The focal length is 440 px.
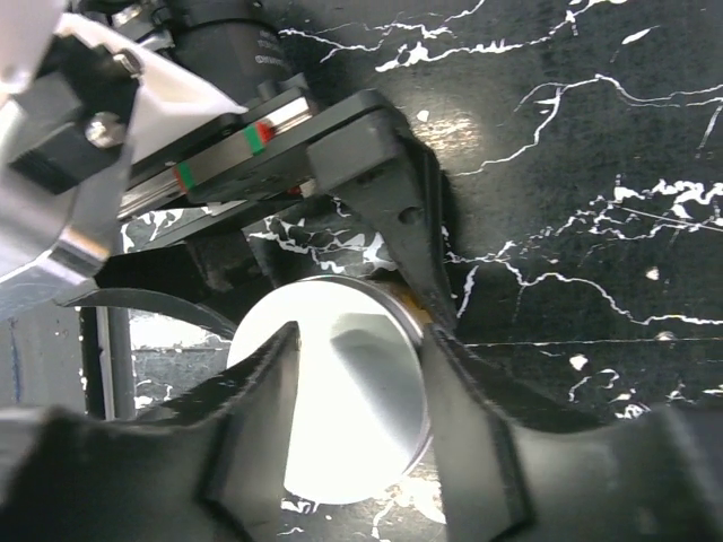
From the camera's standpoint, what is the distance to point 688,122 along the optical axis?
183 millimetres

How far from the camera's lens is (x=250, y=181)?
12.8cm

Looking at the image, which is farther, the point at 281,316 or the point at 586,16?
the point at 586,16

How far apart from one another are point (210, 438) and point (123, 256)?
0.11 m

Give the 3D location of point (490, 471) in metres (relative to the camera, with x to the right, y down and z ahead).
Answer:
(0.020, 0.031, 0.069)

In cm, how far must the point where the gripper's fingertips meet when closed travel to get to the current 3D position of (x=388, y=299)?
1.7

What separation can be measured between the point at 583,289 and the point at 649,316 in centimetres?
2.8

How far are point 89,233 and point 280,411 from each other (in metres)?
0.06

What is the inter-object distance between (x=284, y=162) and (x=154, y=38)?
0.06 m

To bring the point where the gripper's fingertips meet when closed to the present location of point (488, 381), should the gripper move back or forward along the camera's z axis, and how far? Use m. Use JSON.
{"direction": "back", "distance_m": 0.055}

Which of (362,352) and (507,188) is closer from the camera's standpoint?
(362,352)

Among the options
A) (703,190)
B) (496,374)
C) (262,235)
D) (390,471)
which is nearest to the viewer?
(496,374)

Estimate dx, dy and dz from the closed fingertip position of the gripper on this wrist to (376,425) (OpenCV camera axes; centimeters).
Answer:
(0.6, 3.2, 0.4)

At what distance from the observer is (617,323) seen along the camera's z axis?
7.57 inches

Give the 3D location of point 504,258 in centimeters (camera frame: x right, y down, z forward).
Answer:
(6.5, -0.8, 20.7)

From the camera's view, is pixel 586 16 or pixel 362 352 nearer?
pixel 362 352

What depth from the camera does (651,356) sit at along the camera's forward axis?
188mm

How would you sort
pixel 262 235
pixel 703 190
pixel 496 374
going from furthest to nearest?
pixel 262 235 > pixel 703 190 > pixel 496 374

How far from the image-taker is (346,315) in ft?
0.52

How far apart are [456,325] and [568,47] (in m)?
0.14

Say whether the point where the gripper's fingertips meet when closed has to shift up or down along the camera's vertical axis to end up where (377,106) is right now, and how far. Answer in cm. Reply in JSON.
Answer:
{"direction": "up", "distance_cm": 6.1}

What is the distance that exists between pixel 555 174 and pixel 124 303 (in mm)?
186

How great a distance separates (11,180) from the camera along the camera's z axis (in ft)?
0.23

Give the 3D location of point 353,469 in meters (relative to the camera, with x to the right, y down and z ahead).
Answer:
(-0.005, 0.069, 0.157)

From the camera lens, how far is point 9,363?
0.31 m

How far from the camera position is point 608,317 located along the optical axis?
7.61 inches

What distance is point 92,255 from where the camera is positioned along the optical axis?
8.2 cm
